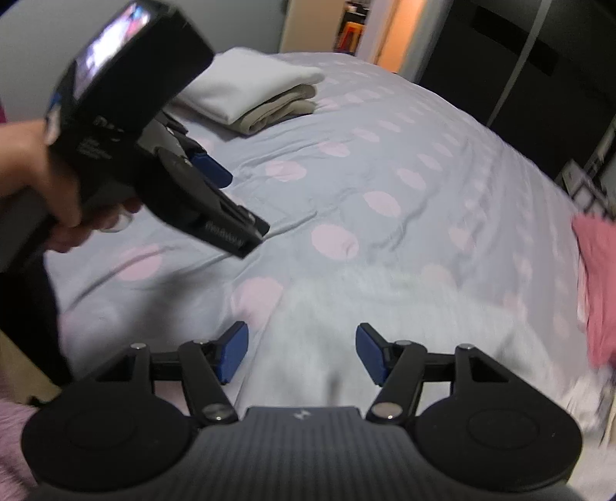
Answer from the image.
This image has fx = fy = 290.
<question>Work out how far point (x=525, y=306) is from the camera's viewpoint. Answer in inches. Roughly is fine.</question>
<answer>18 in</answer>
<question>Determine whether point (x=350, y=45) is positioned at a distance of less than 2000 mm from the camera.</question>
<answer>No</answer>
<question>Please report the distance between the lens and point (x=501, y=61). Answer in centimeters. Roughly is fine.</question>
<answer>143 cm</answer>
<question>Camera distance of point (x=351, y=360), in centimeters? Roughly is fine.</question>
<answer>33 cm</answer>
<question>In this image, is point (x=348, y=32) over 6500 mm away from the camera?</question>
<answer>No</answer>
